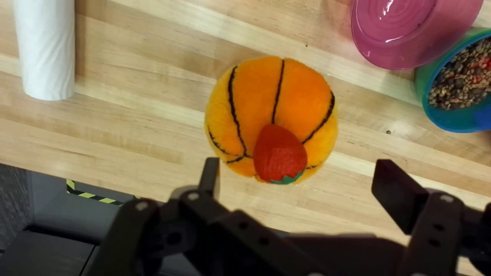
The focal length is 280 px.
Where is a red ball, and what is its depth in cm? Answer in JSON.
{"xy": [279, 153], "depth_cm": 21.5}
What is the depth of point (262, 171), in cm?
22.0
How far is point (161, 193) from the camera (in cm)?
48.9
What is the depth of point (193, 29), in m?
0.329
